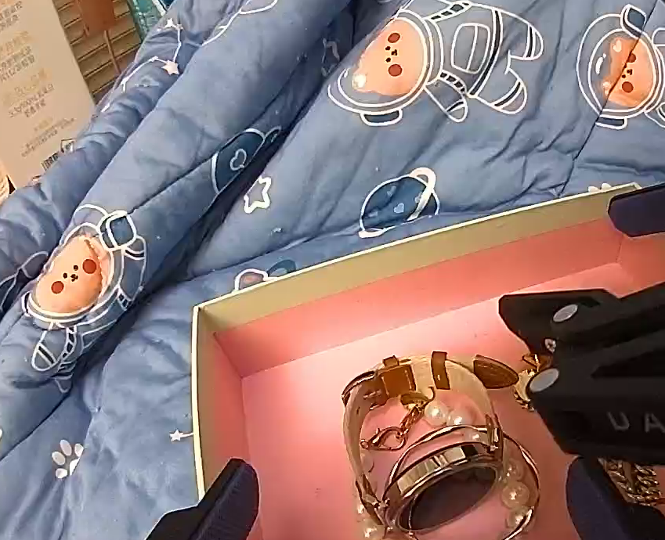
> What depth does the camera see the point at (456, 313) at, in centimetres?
Estimated at 21.2 centimetres.
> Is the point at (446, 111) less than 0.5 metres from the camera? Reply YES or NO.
YES
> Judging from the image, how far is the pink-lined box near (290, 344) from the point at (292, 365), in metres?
Estimated: 0.011 metres.
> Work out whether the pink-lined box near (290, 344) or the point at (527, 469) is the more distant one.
That's the pink-lined box near (290, 344).
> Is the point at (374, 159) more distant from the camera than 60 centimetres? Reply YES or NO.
NO
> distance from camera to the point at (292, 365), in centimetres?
21.2 centimetres from the camera.
